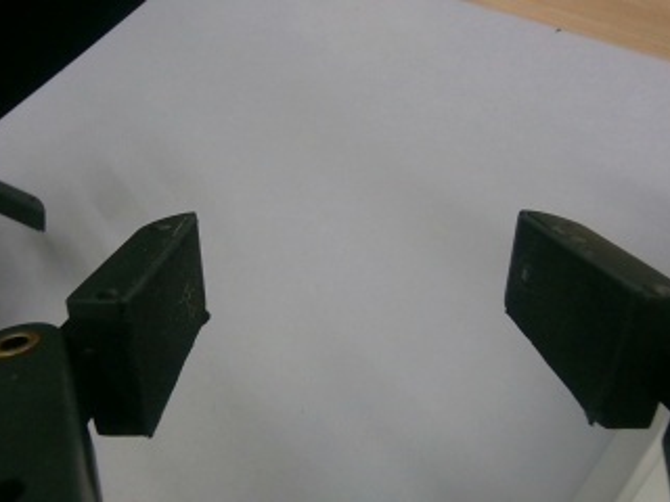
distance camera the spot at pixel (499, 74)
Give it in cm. Approximately 31.6 centimeters.
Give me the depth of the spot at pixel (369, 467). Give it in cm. 22.0 centimeters from the camera.
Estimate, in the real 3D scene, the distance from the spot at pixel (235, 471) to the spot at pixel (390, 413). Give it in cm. About 8.7 centimeters.
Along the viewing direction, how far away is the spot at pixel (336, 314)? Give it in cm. Depth: 26.2 centimeters.
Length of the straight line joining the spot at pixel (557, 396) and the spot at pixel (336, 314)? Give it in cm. About 11.8 centimeters.
